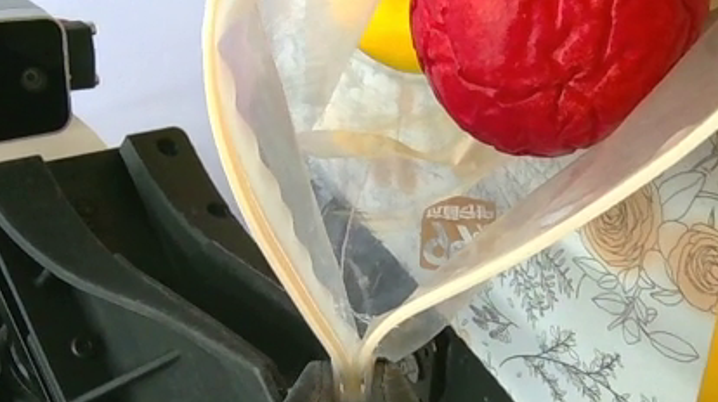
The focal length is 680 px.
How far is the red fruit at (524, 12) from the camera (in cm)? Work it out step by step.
Actual size ≈ 6.0 cm
Edge pixels: (411, 12), (706, 12)
Size in pixels = 706 − 411 = 295 px
Depth = focal length × actual size ÷ size in pixels = 680 × 6.0 ÷ 295 = 13.8 cm
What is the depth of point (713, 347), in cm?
13.0
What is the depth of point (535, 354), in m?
0.302
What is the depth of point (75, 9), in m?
0.584
